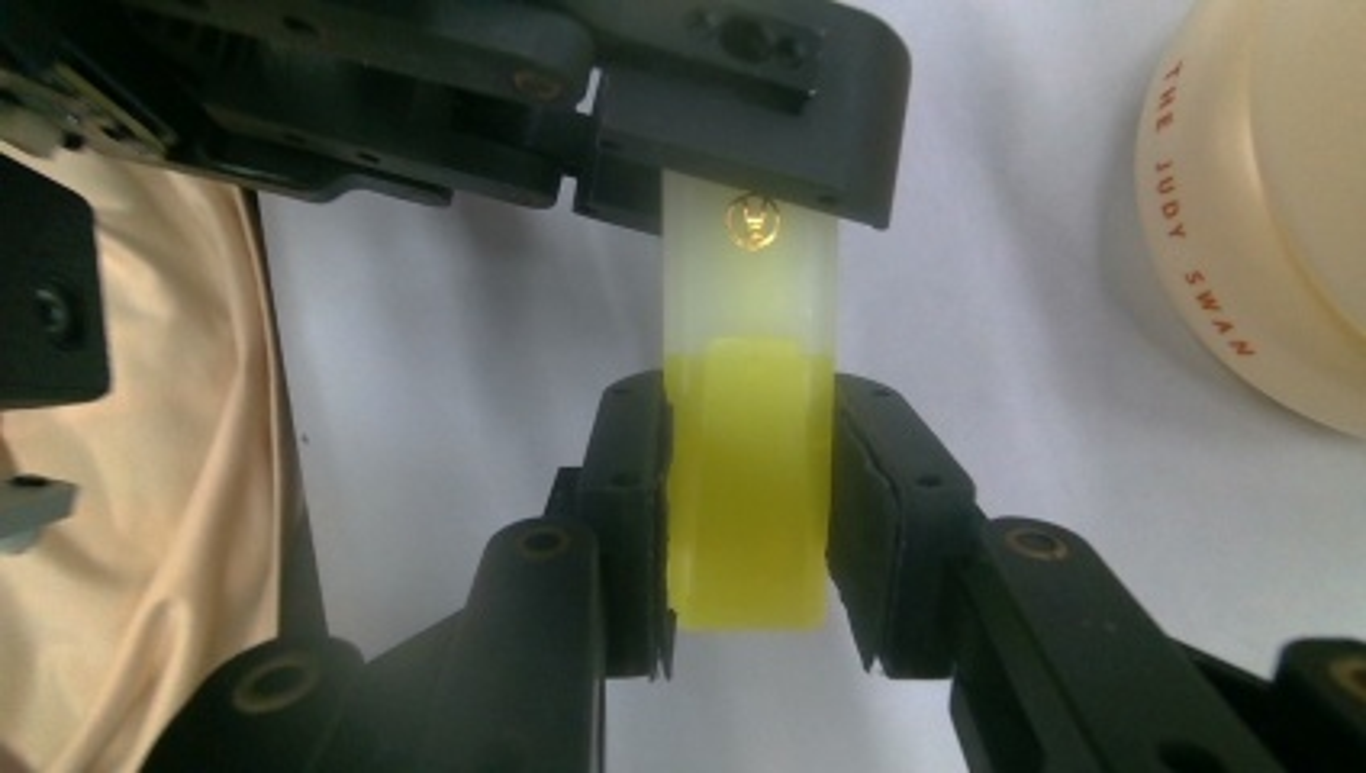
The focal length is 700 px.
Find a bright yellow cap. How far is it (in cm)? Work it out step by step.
Pixel: (749, 468)
Edge pixels: (668, 402), (832, 402)
Apparent size = 832 - 668 = 164 px
Actual size: about 2.0 cm
Depth = focal length * actual size / apparent size = 700 * 2.0 / 164 = 8.5 cm
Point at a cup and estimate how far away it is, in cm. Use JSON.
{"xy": [1274, 207], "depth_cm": 10.1}
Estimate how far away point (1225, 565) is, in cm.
13.7
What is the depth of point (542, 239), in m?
0.160
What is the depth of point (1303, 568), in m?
0.135
